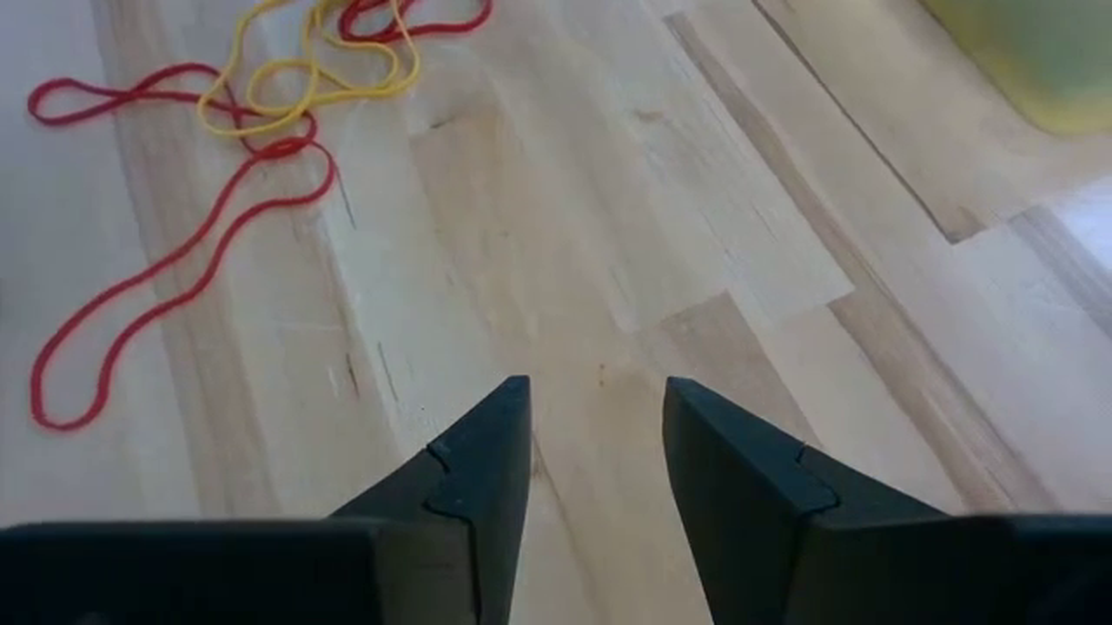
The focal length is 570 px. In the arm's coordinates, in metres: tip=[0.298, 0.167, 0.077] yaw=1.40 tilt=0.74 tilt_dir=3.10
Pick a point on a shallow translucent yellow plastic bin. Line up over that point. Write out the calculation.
Shallow translucent yellow plastic bin: pixel (1036, 42)
Spot straight below the gripper: (616, 462)
Gap right in the image ≈ 0.191 m
Gap up in the image ≈ 0.179 m
Image right, in the arm's axes = (cos(yaw), sin(yaw)) = (cos(1.40), sin(1.40)) = (0.170, 0.985)
Image up, in the arm's axes = (-sin(yaw), cos(yaw)) = (-0.985, 0.170)
Move = gap right × image right + gap up × image up = 0.191 × (0.170, 0.985) + 0.179 × (-0.985, 0.170) = (-0.144, 0.219) m
New position = tip + move = (0.298, 0.167) + (-0.144, 0.219) = (0.154, 0.386) m
Distance to move = √((-0.144)² + 0.219²) = 0.262 m
Lined up before the move (within 0.02 m)? 0.262 ≥ 0.02, so no
